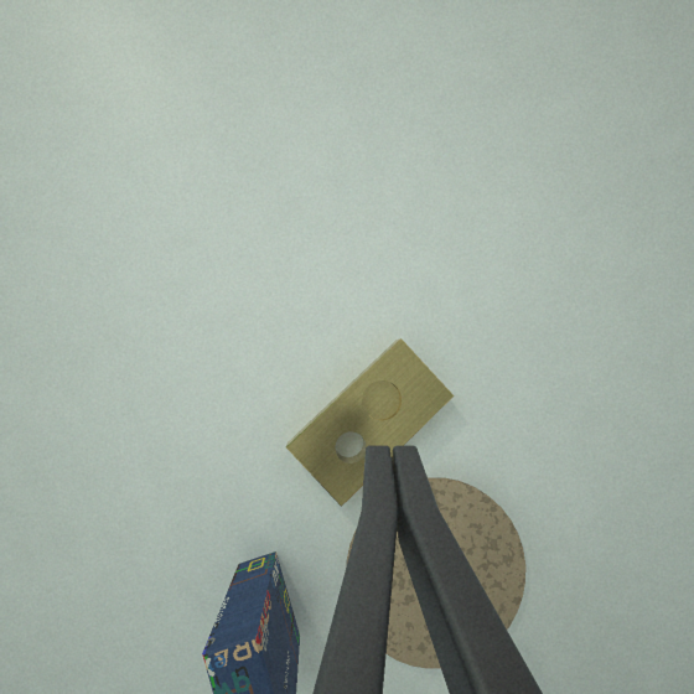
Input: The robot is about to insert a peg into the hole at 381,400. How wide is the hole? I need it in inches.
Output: 0.7 inches
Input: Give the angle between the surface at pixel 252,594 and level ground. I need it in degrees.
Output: 90°
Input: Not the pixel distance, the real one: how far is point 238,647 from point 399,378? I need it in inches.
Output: 4.6 inches
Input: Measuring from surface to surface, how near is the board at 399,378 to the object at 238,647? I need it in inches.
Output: 1.5 inches
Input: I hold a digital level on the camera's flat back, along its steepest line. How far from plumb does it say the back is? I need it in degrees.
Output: 85°
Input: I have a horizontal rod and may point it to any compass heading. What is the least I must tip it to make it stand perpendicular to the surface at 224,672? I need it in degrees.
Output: 90°
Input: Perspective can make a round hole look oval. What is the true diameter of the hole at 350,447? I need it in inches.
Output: 0.6 inches
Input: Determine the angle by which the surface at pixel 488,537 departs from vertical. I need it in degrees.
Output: 90°
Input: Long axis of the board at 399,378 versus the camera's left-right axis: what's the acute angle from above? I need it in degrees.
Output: 43°
